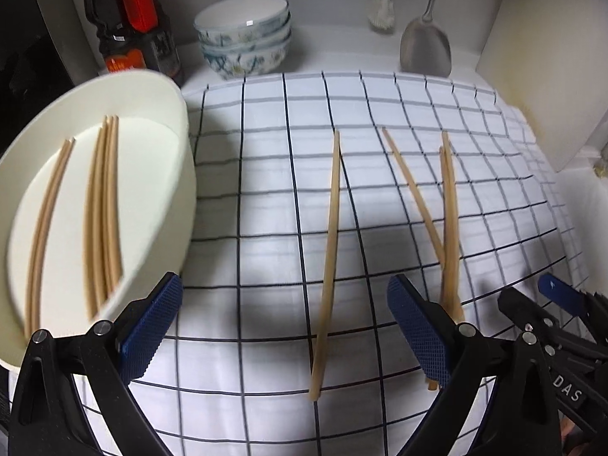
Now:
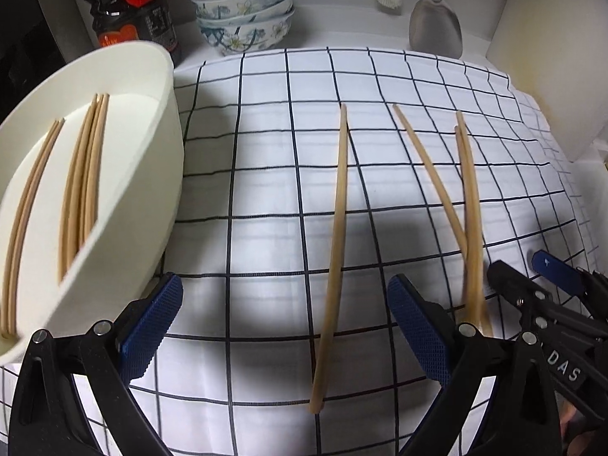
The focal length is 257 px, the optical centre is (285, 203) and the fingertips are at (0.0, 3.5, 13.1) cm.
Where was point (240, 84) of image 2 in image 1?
[242, 110]
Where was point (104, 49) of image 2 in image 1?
[112, 76]
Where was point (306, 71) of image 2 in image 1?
[302, 96]
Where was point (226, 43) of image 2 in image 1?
[228, 69]
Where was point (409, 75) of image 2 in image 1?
[398, 97]
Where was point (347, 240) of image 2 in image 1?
[338, 255]
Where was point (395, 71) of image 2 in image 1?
[385, 94]
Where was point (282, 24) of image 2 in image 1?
[280, 51]
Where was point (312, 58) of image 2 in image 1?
[309, 83]
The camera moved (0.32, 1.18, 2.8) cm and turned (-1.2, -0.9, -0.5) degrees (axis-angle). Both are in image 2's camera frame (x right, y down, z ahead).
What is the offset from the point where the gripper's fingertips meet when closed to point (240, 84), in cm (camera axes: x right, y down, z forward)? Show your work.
In image 1: (242, 110)
Lens distortion: too large to triangulate
Depth by eye ≈ 23.2 cm
Right of the camera ≈ -4.5 cm
Down from the camera ≈ -11.8 cm
Offset = (right, down, depth) - fingertips = (-4.5, -11.8, 23.2) - (0.0, 3.5, 13.1) = (-4.5, -15.3, 10.1) cm
Is that point where the fingertips would close? no
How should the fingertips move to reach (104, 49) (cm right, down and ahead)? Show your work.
In image 1: (112, 76)
Lens distortion: too large to triangulate
Depth by eye ≈ 17.3 cm
Right of the camera ≈ -18.1 cm
Down from the camera ≈ -15.3 cm
Offset = (right, down, depth) - fingertips = (-18.1, -15.3, 17.3) - (0.0, 3.5, 13.1) = (-18.1, -18.8, 4.2) cm
Is that point where the fingertips would close? no
